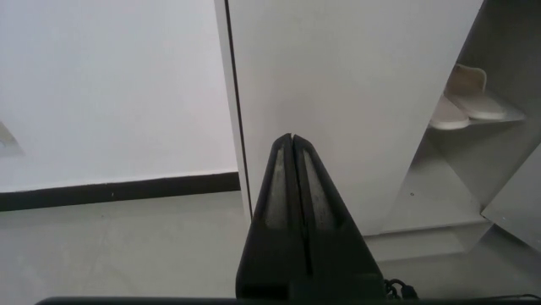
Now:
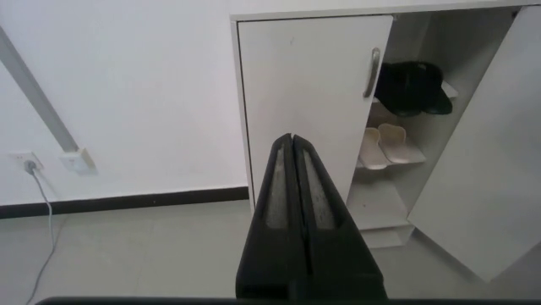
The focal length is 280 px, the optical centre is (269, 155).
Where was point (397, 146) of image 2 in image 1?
[476, 97]
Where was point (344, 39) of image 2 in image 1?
out of view
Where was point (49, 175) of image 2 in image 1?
out of view
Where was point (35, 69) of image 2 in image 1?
out of view
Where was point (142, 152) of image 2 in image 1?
[82, 118]
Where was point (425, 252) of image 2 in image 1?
[501, 263]
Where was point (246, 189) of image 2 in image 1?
[236, 176]
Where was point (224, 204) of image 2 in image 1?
[208, 197]
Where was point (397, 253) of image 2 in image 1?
[460, 265]
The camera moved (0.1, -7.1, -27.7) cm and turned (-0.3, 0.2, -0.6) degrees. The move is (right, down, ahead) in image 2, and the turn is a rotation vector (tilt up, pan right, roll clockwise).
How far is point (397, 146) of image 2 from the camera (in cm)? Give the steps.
Same point in image 1: (476, 97)
Lens distortion: small
Corrected for the turn = (476, 97) rotated by (0.3, -0.2, 0.6) degrees = (475, 98)
Disparity in x = 475 - 397 = 78 px
Pixels from centre = 475 - 269 = 206 px
Depth = (focal length * move right - pixels from centre * move ahead) / disparity = (280 * 0.1 - 206 * (-27.7)) / 78 = (28 - (-5706.2)) / 78 = 5734.2 / 78 = 73.5 cm
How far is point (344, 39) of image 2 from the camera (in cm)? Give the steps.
Same point in image 1: out of view, so can't triangulate
Estimated depth ≈ 40.0 cm
